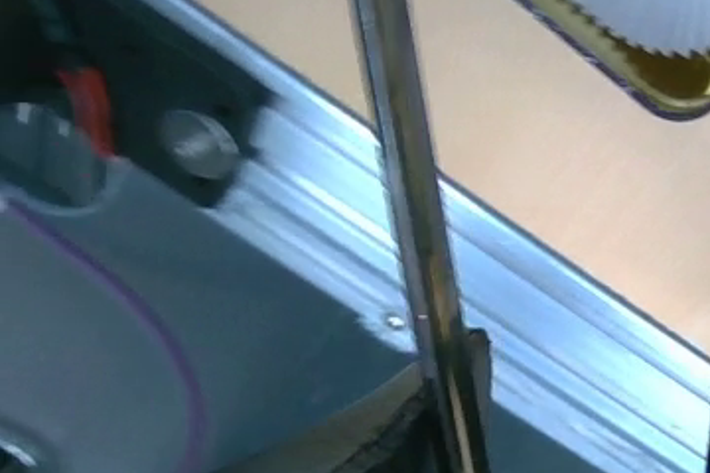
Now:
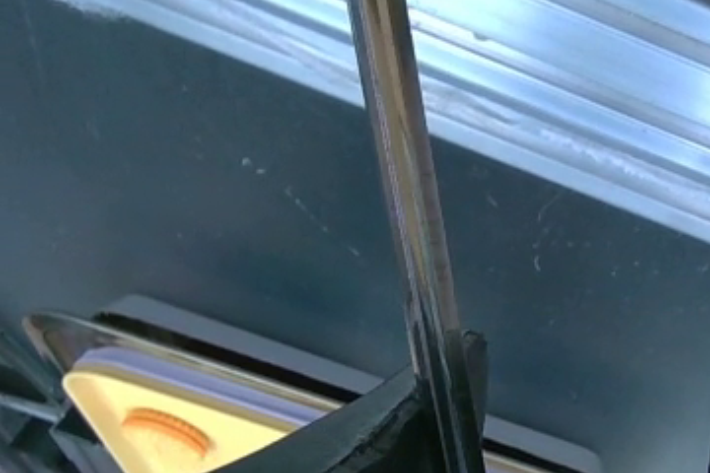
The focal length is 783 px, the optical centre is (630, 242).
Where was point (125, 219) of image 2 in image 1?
hidden
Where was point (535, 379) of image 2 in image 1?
out of view
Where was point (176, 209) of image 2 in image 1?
hidden
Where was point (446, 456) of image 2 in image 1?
on the gripper
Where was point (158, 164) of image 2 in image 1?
hidden
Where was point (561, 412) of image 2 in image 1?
out of view
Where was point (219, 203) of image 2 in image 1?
hidden
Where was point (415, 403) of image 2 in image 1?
on the gripper
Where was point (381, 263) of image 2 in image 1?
out of view
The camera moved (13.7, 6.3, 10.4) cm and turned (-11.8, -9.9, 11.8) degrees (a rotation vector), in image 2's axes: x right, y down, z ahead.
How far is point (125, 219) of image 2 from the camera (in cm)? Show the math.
Same point in image 1: hidden, so can't triangulate
Estimated depth ≈ 35.1 cm
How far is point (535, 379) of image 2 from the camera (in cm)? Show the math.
Same point in image 1: out of view, so can't triangulate
Estimated depth ≈ 37.9 cm
